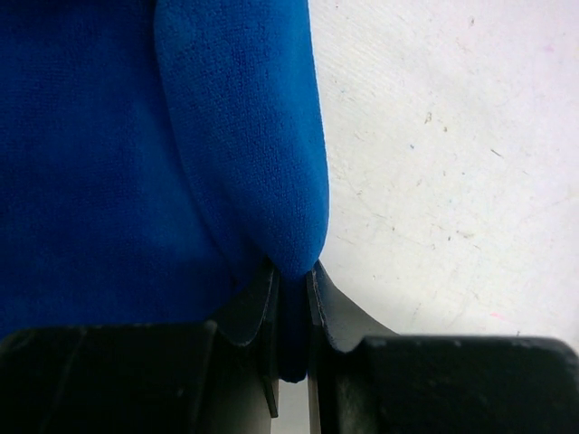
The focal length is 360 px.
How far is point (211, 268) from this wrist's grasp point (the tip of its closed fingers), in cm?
3.6

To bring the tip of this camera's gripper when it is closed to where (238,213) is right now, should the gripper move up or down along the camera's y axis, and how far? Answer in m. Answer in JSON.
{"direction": "up", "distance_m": 0.021}

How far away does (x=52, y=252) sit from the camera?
127mm

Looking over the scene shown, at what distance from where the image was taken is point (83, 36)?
0.126 m

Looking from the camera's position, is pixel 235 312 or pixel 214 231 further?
pixel 214 231

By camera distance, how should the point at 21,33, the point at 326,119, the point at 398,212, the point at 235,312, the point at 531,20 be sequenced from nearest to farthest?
the point at 235,312
the point at 21,33
the point at 326,119
the point at 398,212
the point at 531,20

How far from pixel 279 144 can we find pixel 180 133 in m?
0.039

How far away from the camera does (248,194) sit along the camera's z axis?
0.433 ft

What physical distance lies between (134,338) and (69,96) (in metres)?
0.127

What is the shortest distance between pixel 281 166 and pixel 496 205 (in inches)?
7.07

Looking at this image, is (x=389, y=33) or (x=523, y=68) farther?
(x=523, y=68)

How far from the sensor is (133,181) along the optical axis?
13.7cm

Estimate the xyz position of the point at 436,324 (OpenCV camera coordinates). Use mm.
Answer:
(92, 67, 234)

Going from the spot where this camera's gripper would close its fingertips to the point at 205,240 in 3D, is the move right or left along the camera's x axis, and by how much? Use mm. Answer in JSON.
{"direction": "left", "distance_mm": 38}

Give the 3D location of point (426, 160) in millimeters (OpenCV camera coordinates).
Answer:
(77, -37, 211)

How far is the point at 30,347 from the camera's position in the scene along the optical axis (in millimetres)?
33

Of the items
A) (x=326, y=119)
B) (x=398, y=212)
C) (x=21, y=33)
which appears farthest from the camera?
(x=398, y=212)

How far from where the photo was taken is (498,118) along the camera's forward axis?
23.0 cm

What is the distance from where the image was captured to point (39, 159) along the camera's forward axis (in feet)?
0.403

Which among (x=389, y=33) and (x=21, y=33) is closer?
(x=21, y=33)

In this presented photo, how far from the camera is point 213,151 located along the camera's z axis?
5.24 inches

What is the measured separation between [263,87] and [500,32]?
0.182 meters

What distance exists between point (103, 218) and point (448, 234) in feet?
0.635

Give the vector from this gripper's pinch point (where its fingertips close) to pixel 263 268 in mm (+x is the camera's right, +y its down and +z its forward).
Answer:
(-10, -2, -25)

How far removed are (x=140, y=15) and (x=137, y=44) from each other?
11mm

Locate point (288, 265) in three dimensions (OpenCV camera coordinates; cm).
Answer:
(-0.3, 1.6, 13.1)

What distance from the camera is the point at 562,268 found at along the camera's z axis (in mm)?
283
